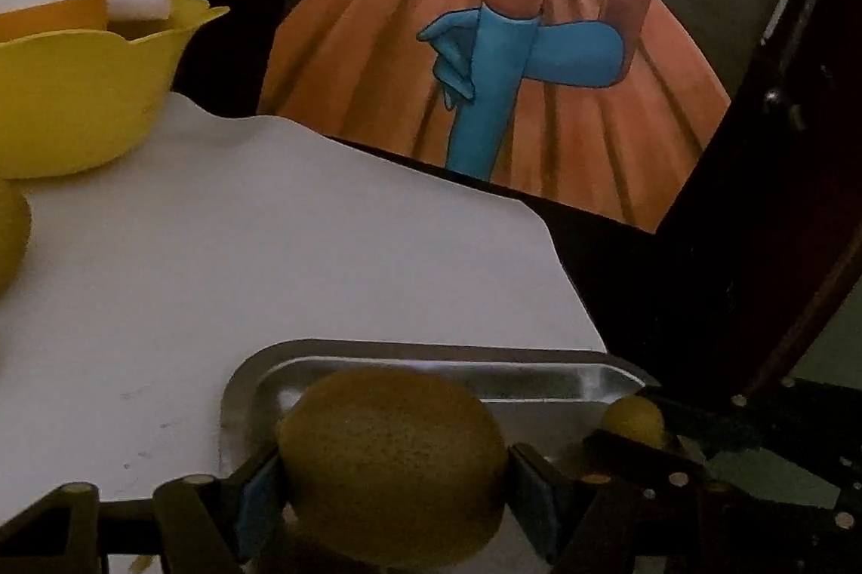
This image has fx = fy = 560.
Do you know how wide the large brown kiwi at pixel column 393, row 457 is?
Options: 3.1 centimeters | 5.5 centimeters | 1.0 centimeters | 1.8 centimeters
5.5 centimeters
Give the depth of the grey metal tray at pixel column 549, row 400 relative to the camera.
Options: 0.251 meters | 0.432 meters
0.251 meters
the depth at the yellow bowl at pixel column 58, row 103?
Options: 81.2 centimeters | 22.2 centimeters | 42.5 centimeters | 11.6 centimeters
22.2 centimeters
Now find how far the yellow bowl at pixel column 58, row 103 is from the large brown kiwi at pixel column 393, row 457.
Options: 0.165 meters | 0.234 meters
0.234 meters
